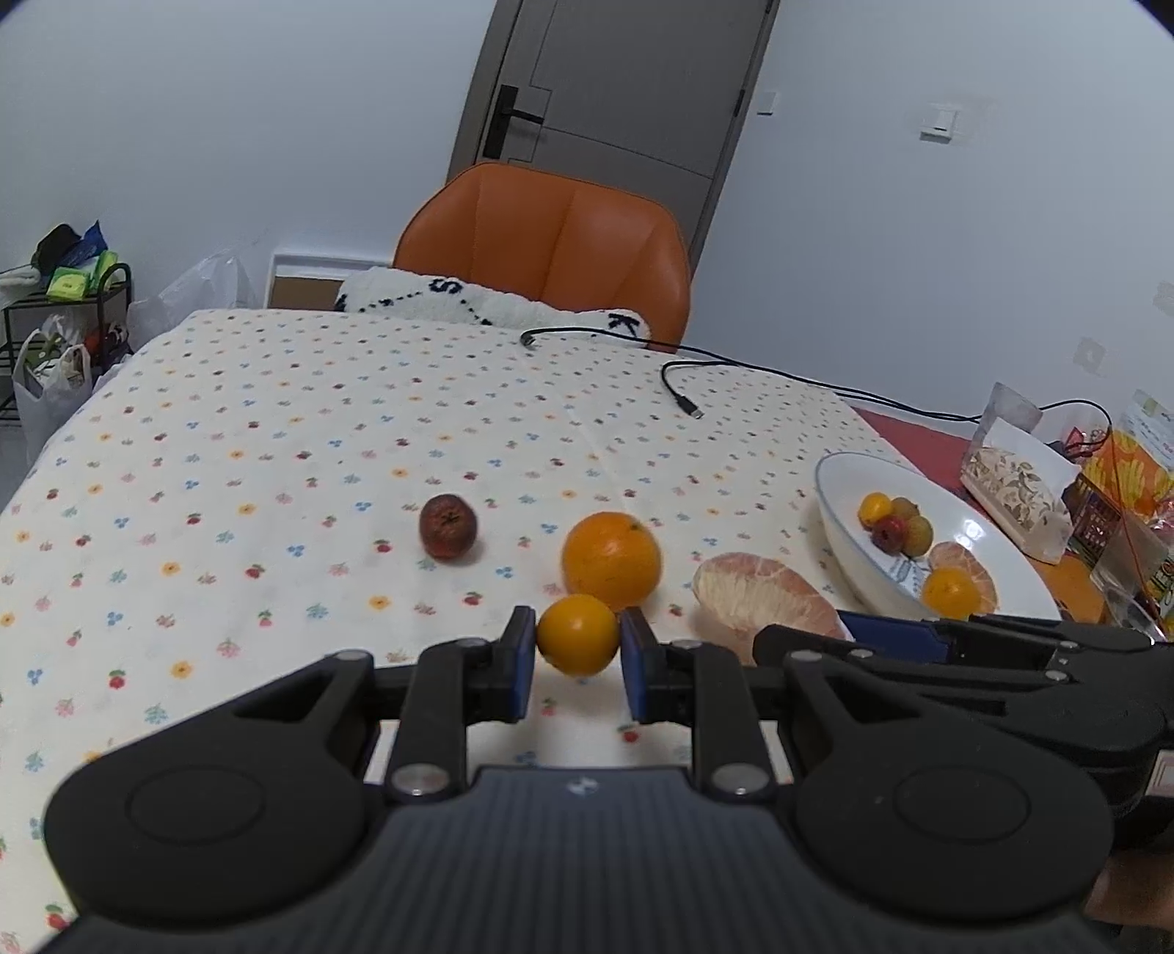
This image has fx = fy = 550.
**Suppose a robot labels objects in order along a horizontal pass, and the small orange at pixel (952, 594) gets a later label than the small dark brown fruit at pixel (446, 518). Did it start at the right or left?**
left

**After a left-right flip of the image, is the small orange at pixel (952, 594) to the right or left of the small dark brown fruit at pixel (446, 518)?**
left

